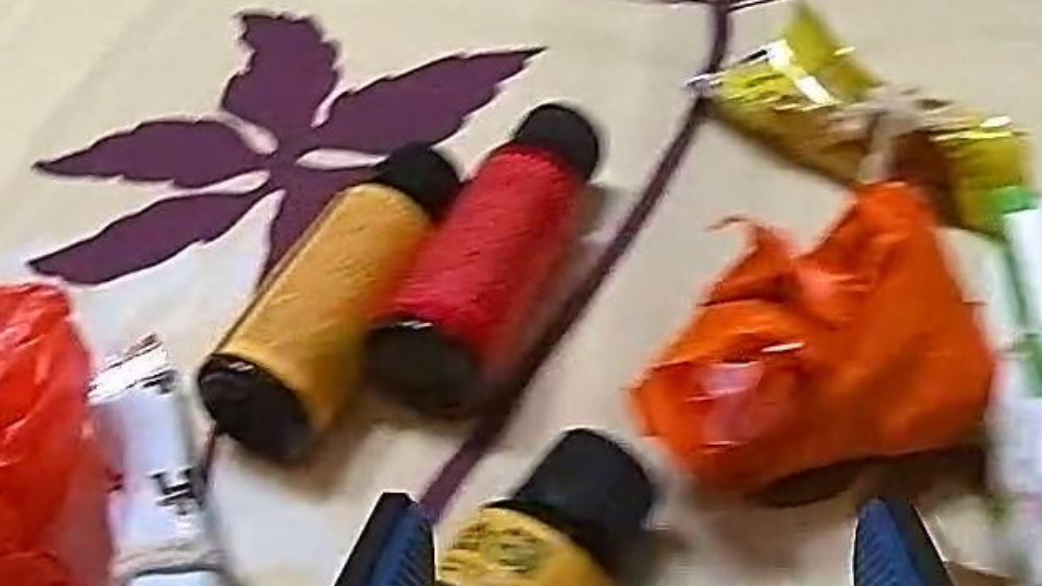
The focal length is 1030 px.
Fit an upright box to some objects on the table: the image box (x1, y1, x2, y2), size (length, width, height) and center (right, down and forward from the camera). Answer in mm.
1. orange plastic bag: [633, 183, 994, 493]; [52, 31, 36]; [44, 13, 153] mm
2. yellow bottle: [196, 146, 459, 464]; [65, 22, 22]; [-30, 2, 183] mm
3. red bottle: [366, 103, 603, 416]; [67, 21, 20]; [-2, -5, 189] mm

